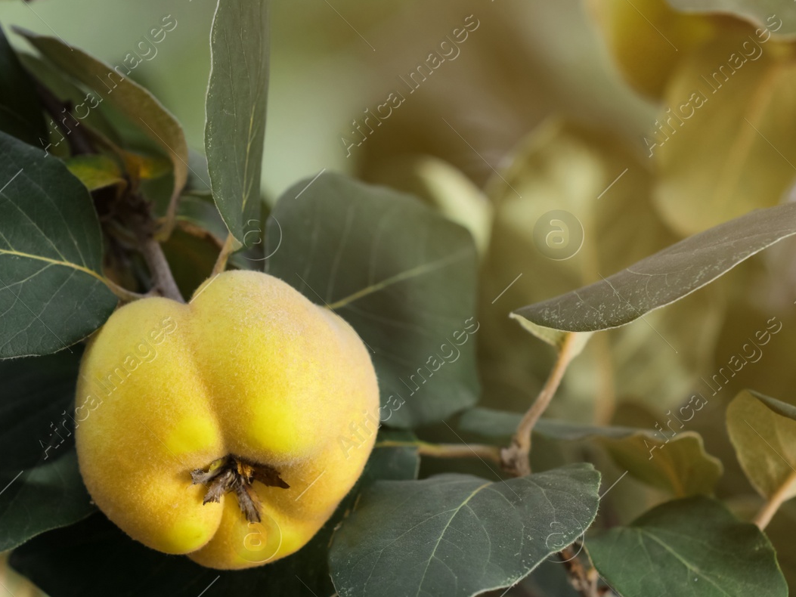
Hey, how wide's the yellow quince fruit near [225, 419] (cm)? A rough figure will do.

Around 7 centimeters across.

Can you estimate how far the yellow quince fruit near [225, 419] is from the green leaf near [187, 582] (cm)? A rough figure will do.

Roughly 7 centimeters.

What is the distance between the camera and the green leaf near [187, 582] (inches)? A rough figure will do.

That's 12 inches.

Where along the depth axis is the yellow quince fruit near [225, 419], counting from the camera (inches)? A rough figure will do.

10 inches from the camera.

